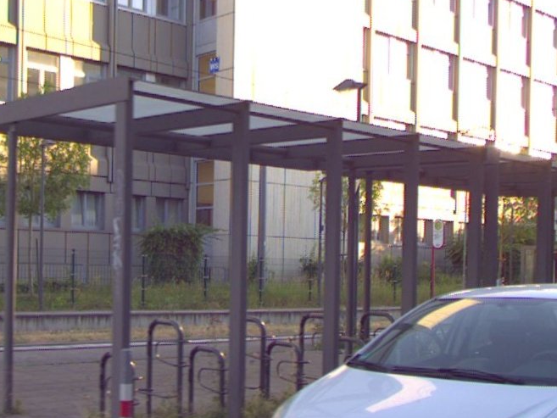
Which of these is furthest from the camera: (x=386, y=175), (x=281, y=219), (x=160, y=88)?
(x=281, y=219)

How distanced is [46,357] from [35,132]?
3431 mm

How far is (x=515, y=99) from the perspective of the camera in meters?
59.5

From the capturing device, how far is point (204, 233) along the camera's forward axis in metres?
37.7

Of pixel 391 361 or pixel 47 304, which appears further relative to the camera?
pixel 47 304

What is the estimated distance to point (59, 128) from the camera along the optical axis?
8.32 metres

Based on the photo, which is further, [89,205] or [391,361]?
[89,205]

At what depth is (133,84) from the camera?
651 centimetres

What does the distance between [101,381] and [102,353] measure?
252cm

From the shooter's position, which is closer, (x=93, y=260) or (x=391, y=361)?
(x=391, y=361)

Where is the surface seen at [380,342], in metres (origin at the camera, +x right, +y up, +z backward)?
(0.61, -0.79, -5.25)

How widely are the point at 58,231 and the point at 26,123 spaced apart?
84.8 feet

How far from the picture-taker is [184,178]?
125ft

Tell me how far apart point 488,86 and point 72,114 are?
5225cm

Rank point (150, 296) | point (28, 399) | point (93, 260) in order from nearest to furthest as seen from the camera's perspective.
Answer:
point (28, 399) < point (150, 296) < point (93, 260)

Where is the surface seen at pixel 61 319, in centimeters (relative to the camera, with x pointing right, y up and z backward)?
(-540, -263, -2032)

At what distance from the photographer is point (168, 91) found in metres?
6.78

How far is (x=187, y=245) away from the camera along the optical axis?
3237cm

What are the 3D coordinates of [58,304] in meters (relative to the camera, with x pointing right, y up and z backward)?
(-6.25, -2.60, -23.10)

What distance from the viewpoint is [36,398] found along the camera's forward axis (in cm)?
773

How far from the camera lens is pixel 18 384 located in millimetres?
8331

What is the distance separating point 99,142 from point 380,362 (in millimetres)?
4896

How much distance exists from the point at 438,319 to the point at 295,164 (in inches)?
239
